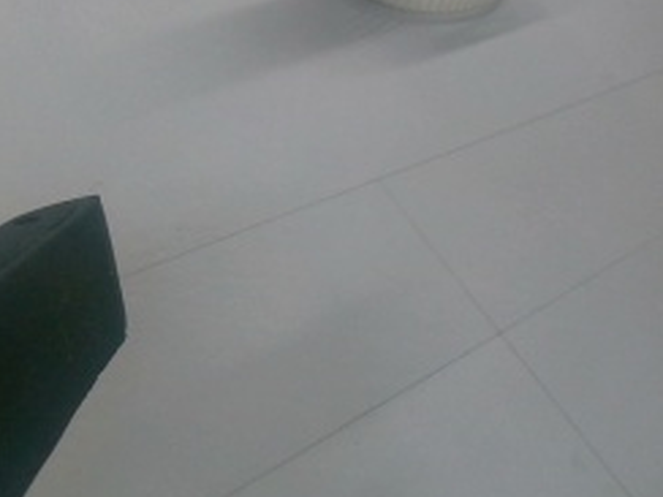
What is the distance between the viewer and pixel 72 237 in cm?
7.7

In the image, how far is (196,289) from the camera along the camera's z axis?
0.769 feet

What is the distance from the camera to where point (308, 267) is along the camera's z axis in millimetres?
248

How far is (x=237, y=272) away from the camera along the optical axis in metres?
0.241

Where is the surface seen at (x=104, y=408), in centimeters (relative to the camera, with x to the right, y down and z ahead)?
(-7.6, 5.4, 20.2)

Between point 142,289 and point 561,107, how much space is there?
0.817 feet

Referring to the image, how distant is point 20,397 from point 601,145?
322 millimetres

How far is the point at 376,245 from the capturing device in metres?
0.259

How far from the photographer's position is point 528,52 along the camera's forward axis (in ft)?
1.185

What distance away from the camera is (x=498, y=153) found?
1.001ft

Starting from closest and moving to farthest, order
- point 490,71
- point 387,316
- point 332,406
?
point 332,406
point 387,316
point 490,71

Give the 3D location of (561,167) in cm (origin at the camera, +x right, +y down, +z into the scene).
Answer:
(12.2, -4.3, 30.5)

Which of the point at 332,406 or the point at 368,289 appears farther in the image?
the point at 368,289

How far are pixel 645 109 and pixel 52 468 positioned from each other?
1.158 feet

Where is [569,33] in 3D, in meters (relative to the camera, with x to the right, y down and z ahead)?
(0.156, -0.141, 0.380)

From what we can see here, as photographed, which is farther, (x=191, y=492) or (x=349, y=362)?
(x=349, y=362)

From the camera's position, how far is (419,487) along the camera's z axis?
201mm

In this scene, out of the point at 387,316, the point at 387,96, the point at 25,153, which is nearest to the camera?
the point at 387,316

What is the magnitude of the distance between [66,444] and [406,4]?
29.6cm

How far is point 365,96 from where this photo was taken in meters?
0.316

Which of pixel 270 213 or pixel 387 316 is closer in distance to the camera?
pixel 387 316

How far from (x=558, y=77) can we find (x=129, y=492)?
1.037ft

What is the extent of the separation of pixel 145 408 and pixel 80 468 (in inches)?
1.04
